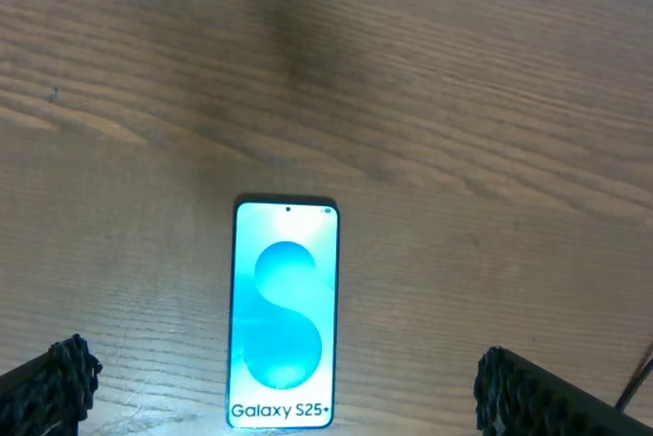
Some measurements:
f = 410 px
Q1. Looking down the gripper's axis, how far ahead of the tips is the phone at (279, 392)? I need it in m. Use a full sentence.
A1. Projected onto the approach axis, the distance from the fingertips to the phone at (279, 392) comes to 0.132 meters.

